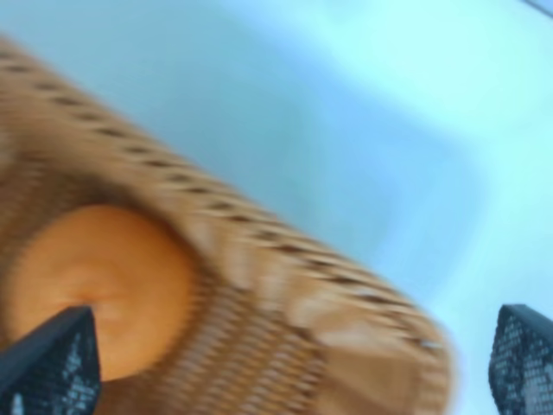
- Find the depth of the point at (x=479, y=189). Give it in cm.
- 29.4 cm
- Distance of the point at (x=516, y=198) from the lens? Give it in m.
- 0.293 m
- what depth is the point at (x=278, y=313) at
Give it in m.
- 0.283 m
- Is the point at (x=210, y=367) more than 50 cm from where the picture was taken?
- no
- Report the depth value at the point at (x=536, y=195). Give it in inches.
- 11.5 in
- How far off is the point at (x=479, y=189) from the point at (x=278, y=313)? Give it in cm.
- 13.2 cm
